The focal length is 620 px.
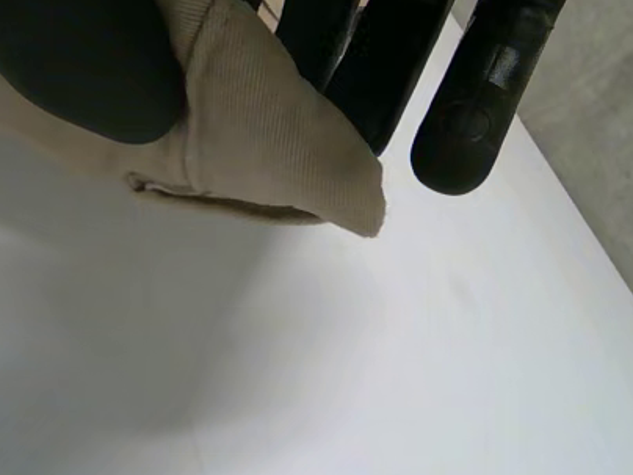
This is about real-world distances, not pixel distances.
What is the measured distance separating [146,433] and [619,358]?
0.411 metres

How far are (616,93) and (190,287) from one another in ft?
1.853

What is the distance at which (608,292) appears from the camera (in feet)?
1.836

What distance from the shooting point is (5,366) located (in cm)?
14.5

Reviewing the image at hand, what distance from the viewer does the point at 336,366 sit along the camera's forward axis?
0.234m

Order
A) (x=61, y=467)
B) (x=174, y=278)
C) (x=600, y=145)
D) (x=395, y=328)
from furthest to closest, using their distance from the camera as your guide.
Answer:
1. (x=600, y=145)
2. (x=395, y=328)
3. (x=174, y=278)
4. (x=61, y=467)

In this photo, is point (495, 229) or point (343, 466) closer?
point (343, 466)

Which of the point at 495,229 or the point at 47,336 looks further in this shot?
the point at 495,229

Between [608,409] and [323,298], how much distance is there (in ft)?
0.805

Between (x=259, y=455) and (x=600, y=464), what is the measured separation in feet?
0.787

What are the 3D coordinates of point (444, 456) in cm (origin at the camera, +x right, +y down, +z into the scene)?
(4.9, 8.4, 25.1)

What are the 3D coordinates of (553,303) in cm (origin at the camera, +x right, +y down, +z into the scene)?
(16.0, 4.4, 43.9)

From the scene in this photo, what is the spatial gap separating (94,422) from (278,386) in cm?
6.7

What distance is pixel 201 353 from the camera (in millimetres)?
190

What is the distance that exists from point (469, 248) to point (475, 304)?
4.7 cm

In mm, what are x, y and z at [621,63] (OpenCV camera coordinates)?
(301, -173, 621)

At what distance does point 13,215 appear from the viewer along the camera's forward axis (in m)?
0.164

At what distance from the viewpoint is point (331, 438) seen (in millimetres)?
211

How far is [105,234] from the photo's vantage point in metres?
0.185

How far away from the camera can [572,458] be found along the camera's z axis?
0.330 m

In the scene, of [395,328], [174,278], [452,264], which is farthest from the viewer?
[452,264]

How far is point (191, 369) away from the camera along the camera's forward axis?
185 mm

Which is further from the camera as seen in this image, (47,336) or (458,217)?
(458,217)
